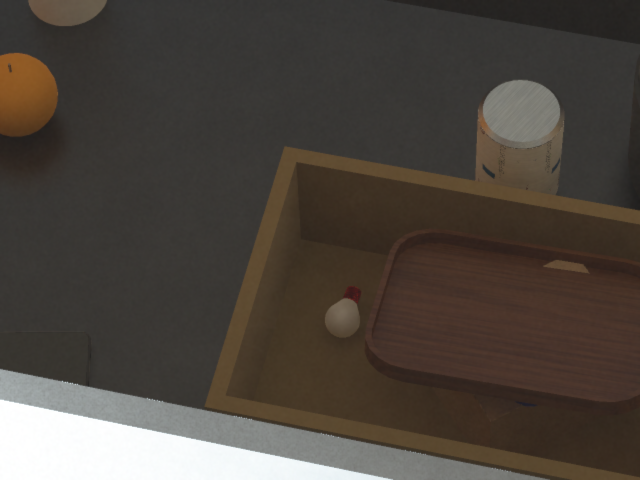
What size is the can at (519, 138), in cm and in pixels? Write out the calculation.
Real size ~ 9.3 cm
Opposite edges: (515, 187), (524, 79)
Size in the image = sqrt((524 - 515)**2 + (187 - 79)**2) = 108 px
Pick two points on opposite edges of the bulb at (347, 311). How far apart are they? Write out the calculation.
Real size ~ 2.6 cm
Opposite edges: (328, 310), (358, 312)
Size in the image = sqrt((358 - 328)**2 + (312 - 310)**2) = 30 px
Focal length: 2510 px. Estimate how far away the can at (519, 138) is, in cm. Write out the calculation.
Distance from the camera = focal length * real size / size in the image = 2510 * 9.3 / 108 = 216.1 cm
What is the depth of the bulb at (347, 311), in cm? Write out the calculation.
Distance from the camera = focal length * real size / size in the image = 2510 * 2.6 / 30 = 217.5 cm
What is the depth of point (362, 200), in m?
2.138
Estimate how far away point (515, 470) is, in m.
1.948
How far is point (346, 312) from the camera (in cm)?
213.3
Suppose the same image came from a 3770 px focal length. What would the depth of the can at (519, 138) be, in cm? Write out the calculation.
Distance from the camera = focal length * real size / size in the image = 3770 * 9.3 / 108 = 324.6 cm
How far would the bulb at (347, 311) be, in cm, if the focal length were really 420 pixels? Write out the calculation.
Distance from the camera = focal length * real size / size in the image = 420 * 2.6 / 30 = 36.4 cm
